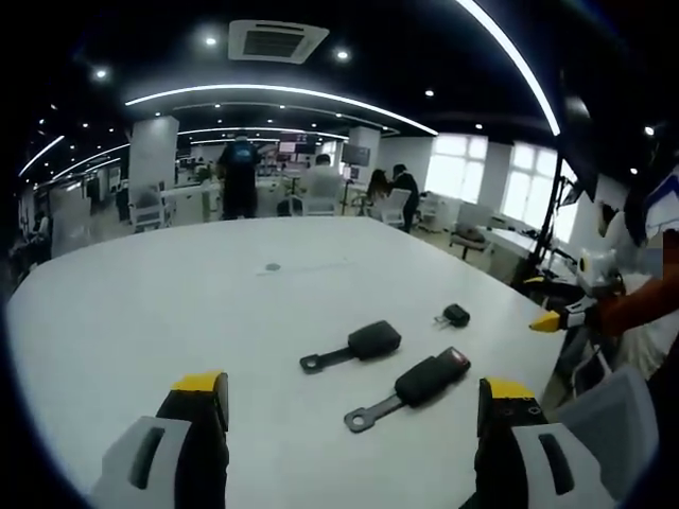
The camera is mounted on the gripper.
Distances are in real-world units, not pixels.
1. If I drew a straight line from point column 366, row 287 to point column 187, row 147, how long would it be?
5.99 m
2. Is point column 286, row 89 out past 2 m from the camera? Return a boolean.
True
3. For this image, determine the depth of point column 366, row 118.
4.68 m
